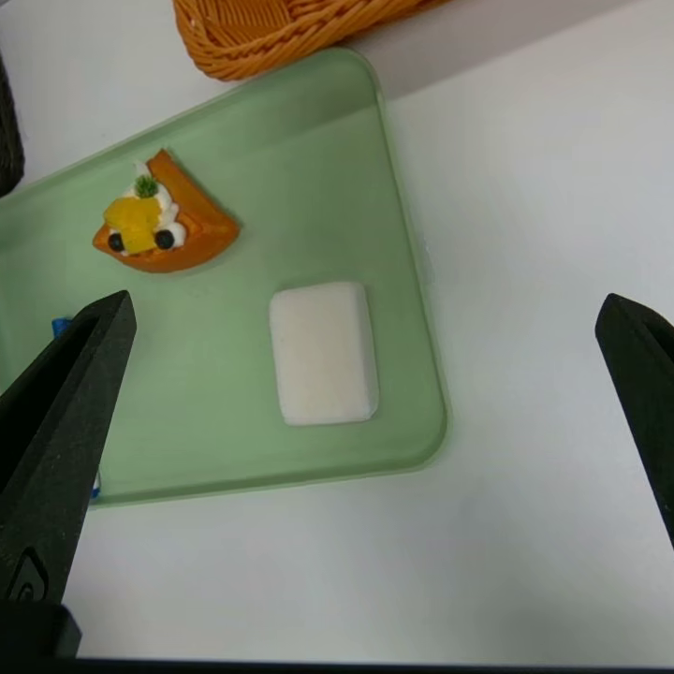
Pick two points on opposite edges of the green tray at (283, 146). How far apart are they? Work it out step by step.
Physical size ≈ 27.1 cm
Opposite edges: (166, 122), (241, 488)
Apparent size = √((241 − 166)² + (488 − 122)²) = 374 px
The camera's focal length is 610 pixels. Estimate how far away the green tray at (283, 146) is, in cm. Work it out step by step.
Distance = focal length × physical size / apparent size = 610 × 27.1 / 374 = 44.2 cm
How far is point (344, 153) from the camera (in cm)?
38.9
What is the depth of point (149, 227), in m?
0.39
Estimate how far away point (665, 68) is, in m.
0.31
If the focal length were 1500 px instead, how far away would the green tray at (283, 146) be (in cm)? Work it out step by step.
Distance = focal length × physical size / apparent size = 1500 × 27.1 / 374 = 108.7 cm
